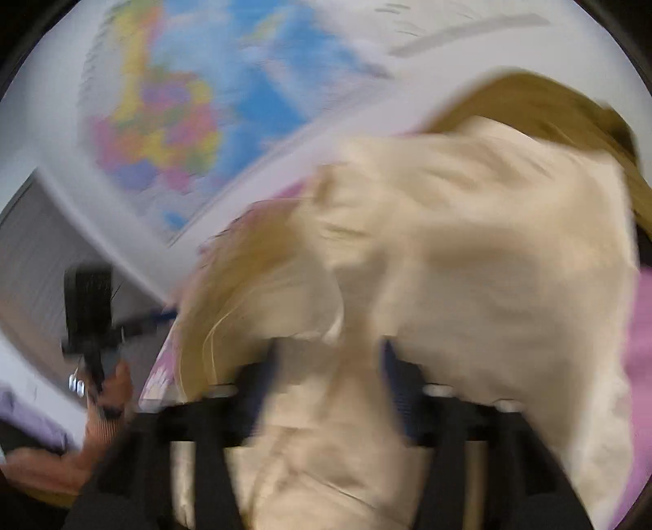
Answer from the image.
1. For the point at <340, 120> and the point at <166, 378>, which is farther from the camera?
From the camera's viewpoint, the farther of the point at <340, 120> and the point at <166, 378> is the point at <166, 378>.
2. Between the point at <207, 221> and the point at <245, 179>, which is nearer the lens?
Of the point at <207, 221> and the point at <245, 179>, the one nearer the lens is the point at <245, 179>.
3. What's the difference between how far the point at <172, 210> is and how far the point at <171, 133> is from the camera?
The depth of the point at <172, 210> minus the depth of the point at <171, 133> comes out to 8.4in.
